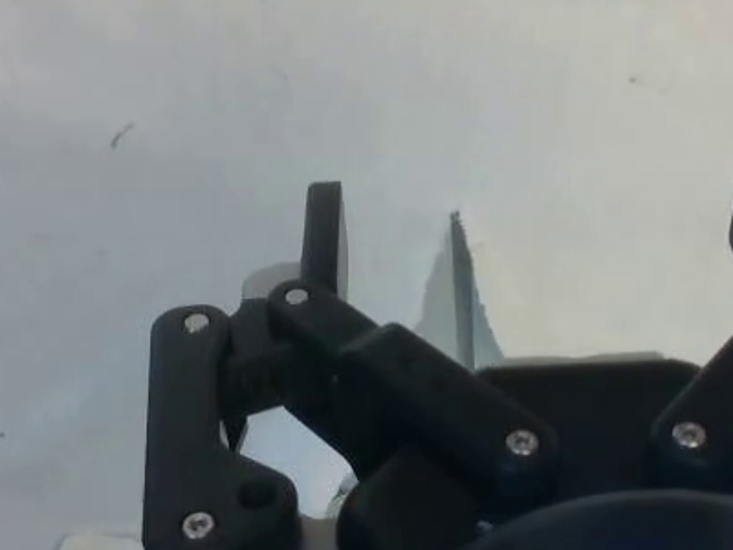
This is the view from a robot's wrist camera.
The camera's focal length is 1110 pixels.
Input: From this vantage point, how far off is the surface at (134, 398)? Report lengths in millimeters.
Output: 607 mm
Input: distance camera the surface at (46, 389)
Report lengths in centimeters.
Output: 60.3 cm
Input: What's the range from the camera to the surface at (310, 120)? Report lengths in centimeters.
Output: 49.9 cm
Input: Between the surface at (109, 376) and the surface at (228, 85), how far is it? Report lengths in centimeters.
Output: 19.0 cm
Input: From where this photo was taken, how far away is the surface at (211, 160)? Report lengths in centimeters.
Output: 51.3 cm
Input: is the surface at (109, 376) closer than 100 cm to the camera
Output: yes
